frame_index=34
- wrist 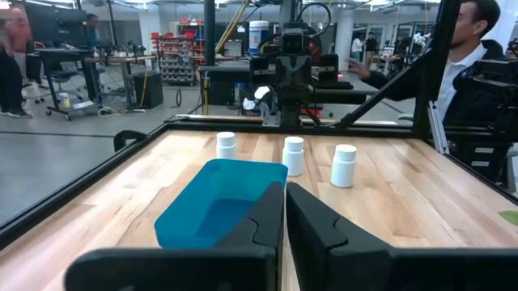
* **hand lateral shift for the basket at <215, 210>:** left 8cm
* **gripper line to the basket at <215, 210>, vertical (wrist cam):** down 17cm
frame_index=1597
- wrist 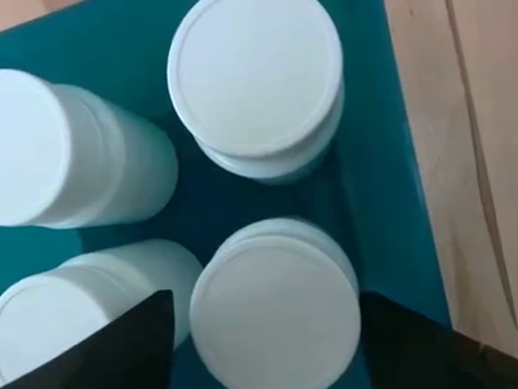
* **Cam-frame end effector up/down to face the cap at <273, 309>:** up
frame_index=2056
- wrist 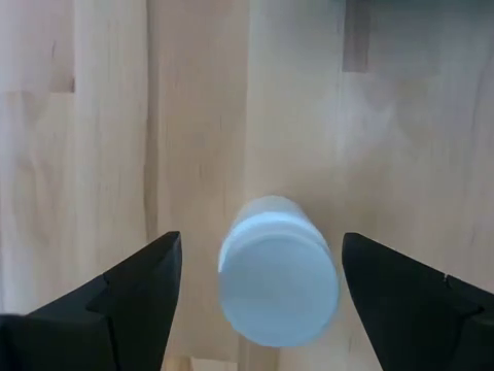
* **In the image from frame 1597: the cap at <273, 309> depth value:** 8cm
